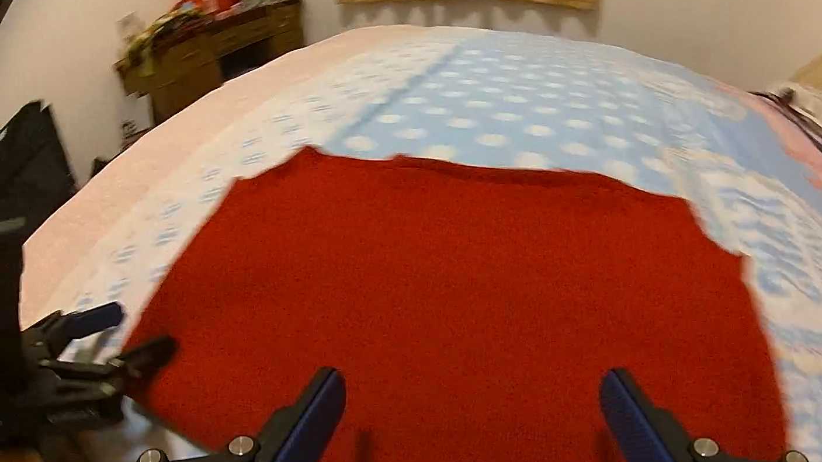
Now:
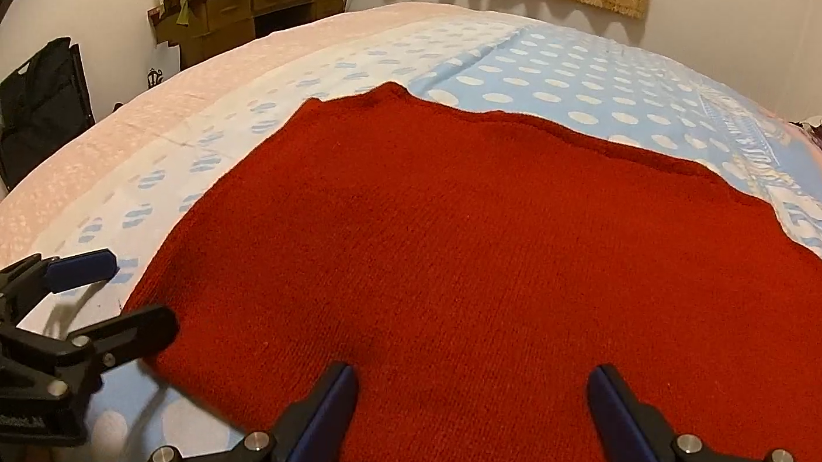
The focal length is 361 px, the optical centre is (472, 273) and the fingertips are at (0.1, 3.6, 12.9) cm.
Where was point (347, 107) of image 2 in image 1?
[268, 179]
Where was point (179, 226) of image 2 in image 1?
[146, 301]
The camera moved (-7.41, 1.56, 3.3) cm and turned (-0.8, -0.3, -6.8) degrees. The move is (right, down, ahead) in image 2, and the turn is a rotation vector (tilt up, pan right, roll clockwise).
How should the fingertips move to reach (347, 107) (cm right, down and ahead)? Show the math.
Match in image 1: (268, 179)
Lens distortion: too large to triangulate
Depth ≈ 23.5 cm
Right of the camera ≈ -9.2 cm
Down from the camera ≈ -12.3 cm
From the fingertips = (right, down, depth) − fingertips = (-9.2, -12.3, 23.5) − (0.1, 3.6, 12.9) = (-9.3, -15.9, 10.6) cm
Between the fingers? no
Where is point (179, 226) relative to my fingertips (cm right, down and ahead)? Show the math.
Match in image 1: (146, 301)
Lens distortion: too large to triangulate
Depth ≈ 13.7 cm
Right of the camera ≈ -14.9 cm
Down from the camera ≈ -2.4 cm
From the fingertips = (right, down, depth) − fingertips = (-14.9, -2.4, 13.7) − (0.1, 3.6, 12.9) = (-15.0, -6.0, 0.8) cm
Between the fingers? no
